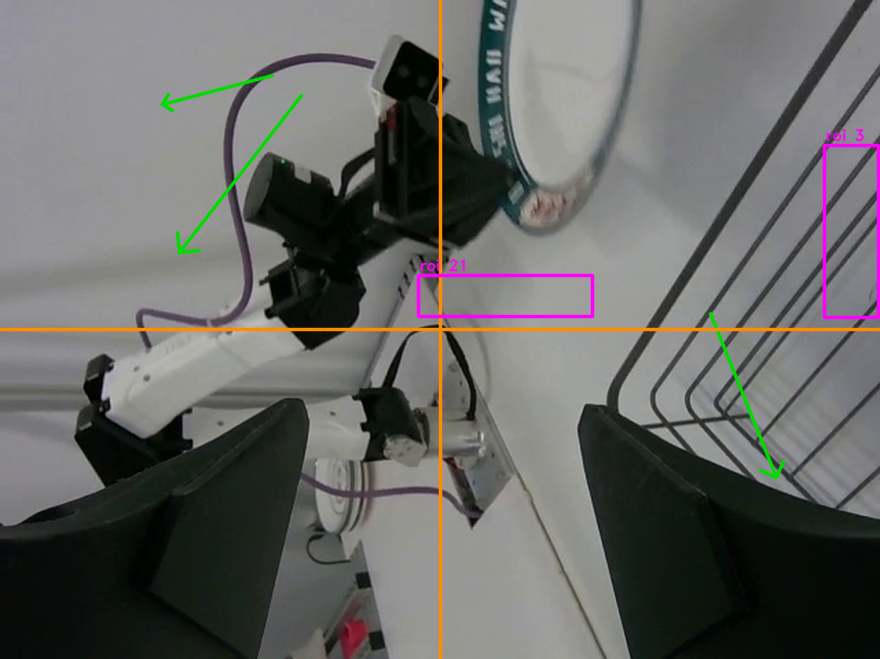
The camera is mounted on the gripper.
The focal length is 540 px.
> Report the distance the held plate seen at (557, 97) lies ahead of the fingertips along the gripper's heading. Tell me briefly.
0.194 metres.
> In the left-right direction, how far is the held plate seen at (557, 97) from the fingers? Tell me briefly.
Best guess: 0.060 metres to the right.
